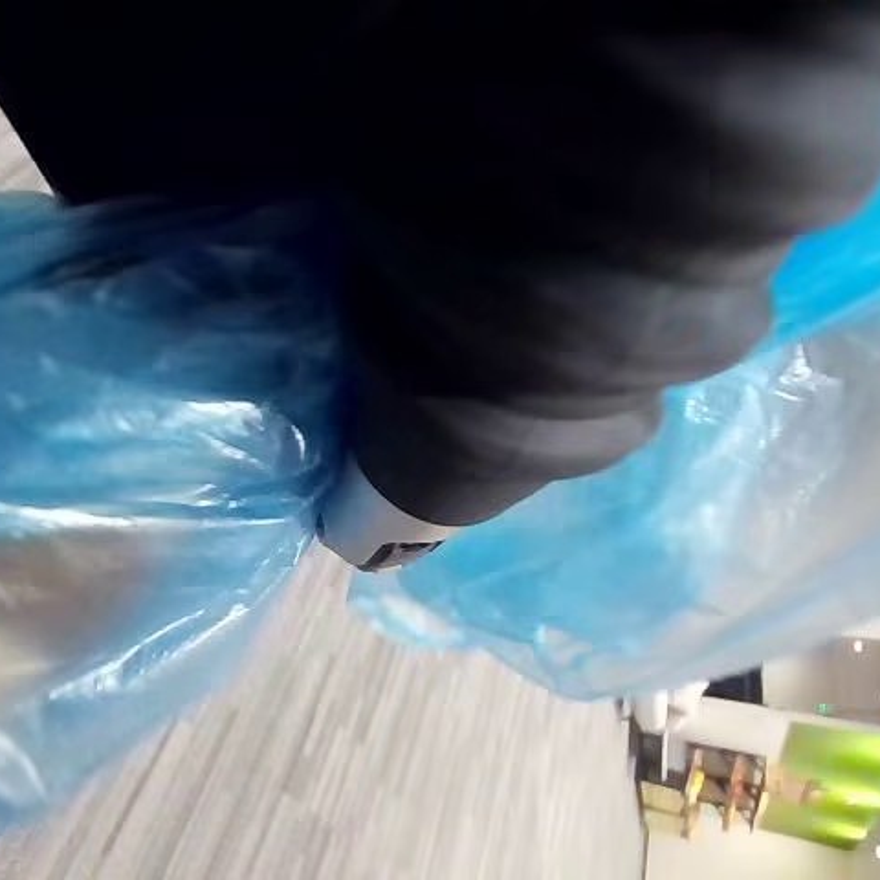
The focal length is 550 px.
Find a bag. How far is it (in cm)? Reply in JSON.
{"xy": [54, 440], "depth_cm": 8.5}
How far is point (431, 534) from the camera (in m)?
0.09
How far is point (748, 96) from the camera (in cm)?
3.8
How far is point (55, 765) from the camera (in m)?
0.11
